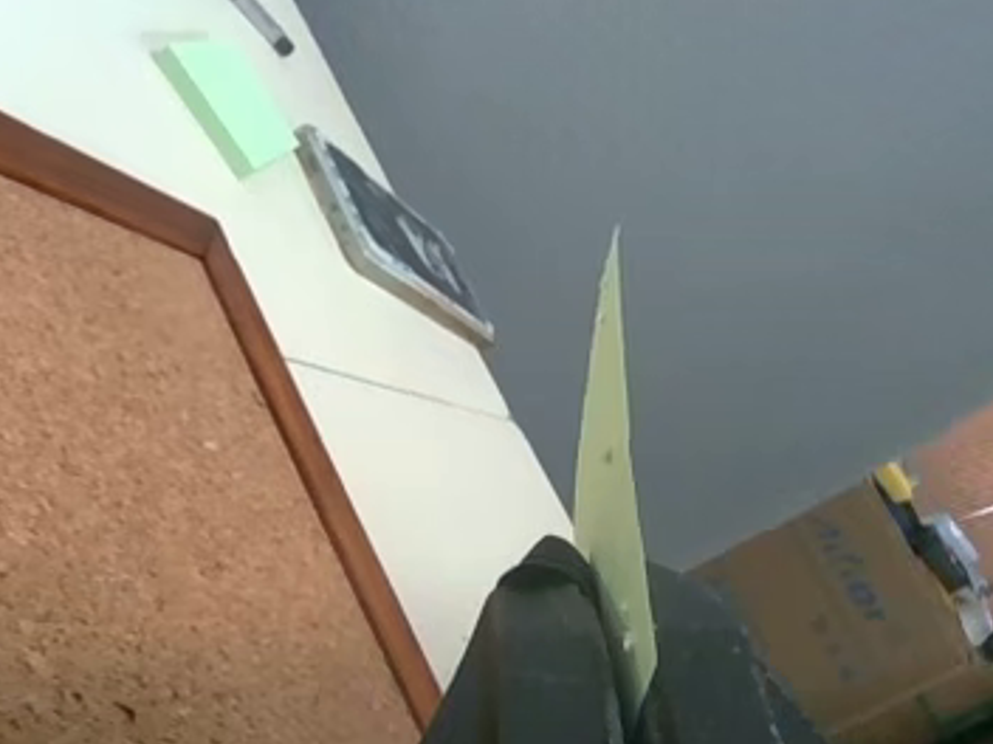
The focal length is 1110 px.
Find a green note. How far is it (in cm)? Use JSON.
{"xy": [212, 77], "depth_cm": 42.7}
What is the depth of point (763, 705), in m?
0.070
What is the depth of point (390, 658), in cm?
28.5
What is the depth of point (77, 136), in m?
0.303
